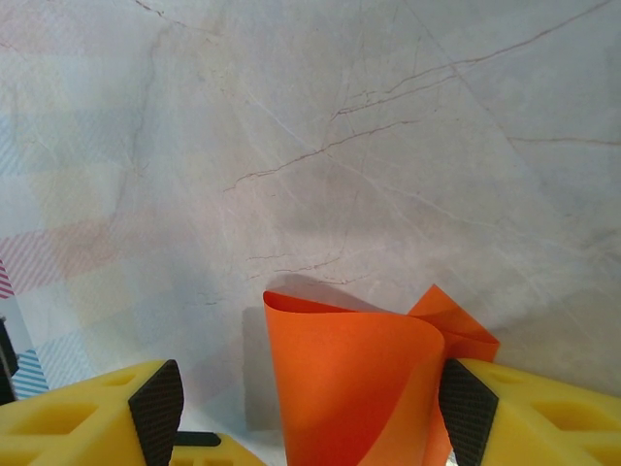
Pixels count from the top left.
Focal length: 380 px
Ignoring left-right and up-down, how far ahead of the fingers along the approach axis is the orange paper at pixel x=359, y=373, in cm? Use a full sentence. The orange paper at pixel x=359, y=373 lies ahead of the gripper tips, along the gripper axis, by 1.3 cm.
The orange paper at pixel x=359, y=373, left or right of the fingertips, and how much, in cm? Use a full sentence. Taken left-right from the claw, the orange paper at pixel x=359, y=373 is located 1.4 cm to the right.
